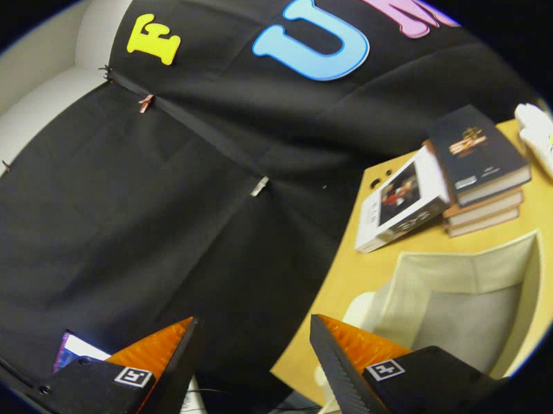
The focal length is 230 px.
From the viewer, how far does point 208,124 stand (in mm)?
863

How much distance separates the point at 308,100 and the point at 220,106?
0.34m

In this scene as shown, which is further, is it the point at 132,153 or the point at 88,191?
the point at 132,153

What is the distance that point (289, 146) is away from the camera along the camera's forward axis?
2.777 feet

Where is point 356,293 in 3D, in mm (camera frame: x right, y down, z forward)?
(187, 220, 459)

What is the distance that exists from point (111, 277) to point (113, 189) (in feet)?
1.25

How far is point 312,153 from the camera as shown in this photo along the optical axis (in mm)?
838

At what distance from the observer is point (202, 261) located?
0.78m

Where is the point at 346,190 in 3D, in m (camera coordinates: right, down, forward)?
(0.289, -0.081, 0.909)

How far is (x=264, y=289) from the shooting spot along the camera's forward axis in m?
0.84

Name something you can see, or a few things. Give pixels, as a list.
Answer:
- open storage box (529, 274)

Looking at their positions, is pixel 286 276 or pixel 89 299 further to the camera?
pixel 286 276

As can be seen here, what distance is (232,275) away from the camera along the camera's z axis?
2.644 ft

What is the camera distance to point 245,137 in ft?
2.84

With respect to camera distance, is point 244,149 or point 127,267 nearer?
point 127,267

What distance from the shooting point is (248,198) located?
0.93 meters

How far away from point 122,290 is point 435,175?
3.177 feet

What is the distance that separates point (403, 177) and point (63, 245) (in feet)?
3.60
